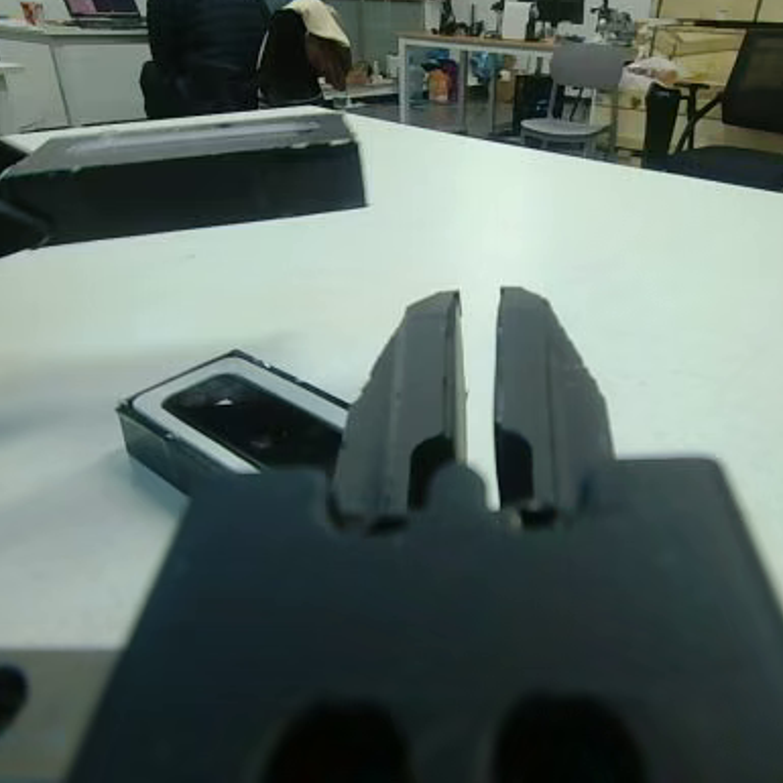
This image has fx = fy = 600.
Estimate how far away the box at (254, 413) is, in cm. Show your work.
True span: about 7.3 cm
Opposite edges: (125, 437), (339, 399)
Span in the image = sqrt((339 - 125)^2 + (437 - 399)^2) = 217 px
Distance from the camera = focal length * true span / span in the image = 600 * 7.3 / 217 = 20.2 cm
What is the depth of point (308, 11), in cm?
229.7
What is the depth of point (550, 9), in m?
3.68
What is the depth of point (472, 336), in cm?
30.7
